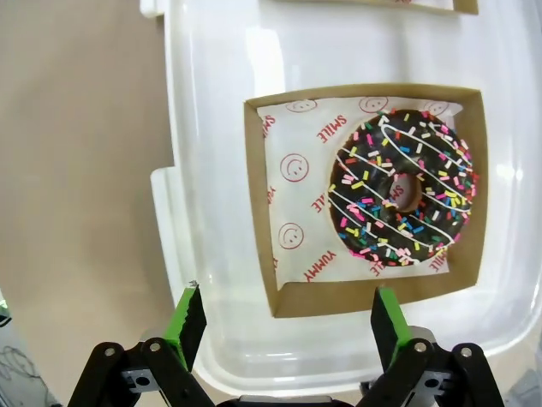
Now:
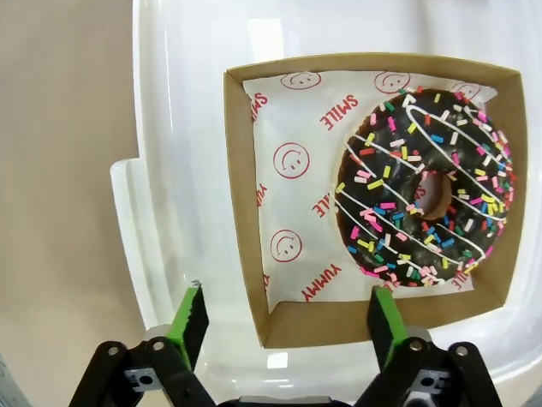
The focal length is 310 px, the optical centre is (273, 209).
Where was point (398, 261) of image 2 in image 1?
[378, 244]
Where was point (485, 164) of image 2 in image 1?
[446, 167]
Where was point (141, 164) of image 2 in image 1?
[177, 172]
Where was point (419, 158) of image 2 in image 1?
[391, 164]
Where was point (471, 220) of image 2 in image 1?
[437, 211]
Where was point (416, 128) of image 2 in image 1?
[388, 142]
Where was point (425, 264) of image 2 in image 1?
[400, 246]
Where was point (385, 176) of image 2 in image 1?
[365, 179]
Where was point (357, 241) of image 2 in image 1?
[345, 228]
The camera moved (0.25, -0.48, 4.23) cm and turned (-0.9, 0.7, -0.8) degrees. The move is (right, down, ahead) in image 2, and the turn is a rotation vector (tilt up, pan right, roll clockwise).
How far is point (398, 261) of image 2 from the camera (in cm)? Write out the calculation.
Same point in image 1: (378, 244)
Lens distortion: too large to triangulate
Depth by eye: about 12.7 cm
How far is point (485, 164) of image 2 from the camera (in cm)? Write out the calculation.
Same point in image 1: (446, 167)
Lens distortion: too large to triangulate
Depth by eye: about 11.3 cm
